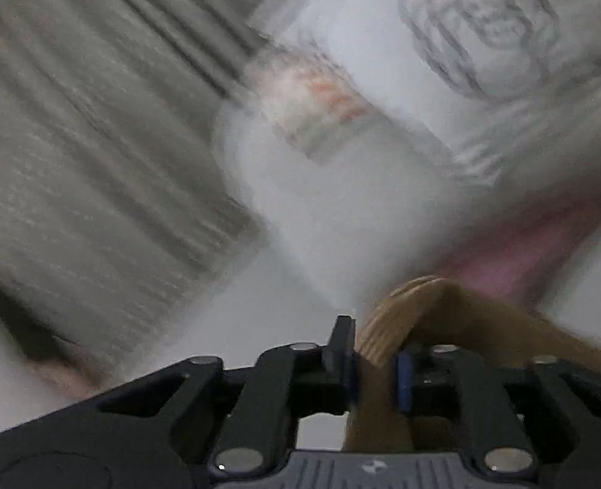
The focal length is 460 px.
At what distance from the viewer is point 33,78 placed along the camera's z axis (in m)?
2.106

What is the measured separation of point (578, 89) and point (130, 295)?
8.459 ft

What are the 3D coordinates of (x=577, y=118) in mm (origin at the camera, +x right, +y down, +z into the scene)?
(249, -114, 349)

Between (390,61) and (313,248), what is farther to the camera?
(313,248)

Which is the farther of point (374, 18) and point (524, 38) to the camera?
point (374, 18)

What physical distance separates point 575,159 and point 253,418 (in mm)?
387

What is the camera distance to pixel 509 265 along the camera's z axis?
390mm

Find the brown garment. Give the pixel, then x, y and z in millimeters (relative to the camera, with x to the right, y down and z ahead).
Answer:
[473,315], at (55, 23, 137)

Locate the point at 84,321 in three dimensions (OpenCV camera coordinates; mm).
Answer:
(-1352, 481, 2581)

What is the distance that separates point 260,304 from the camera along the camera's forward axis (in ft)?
3.435

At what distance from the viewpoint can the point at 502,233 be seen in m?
0.376

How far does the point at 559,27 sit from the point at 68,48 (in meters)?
2.454

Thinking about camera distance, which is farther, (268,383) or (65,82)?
(65,82)

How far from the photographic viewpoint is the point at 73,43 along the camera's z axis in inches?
81.71

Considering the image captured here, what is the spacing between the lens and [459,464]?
0.184 ft

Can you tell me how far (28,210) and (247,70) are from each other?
1508 mm

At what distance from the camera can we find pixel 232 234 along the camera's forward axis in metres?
2.488

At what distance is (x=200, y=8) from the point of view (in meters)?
2.106

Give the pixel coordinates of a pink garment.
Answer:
(529,248)
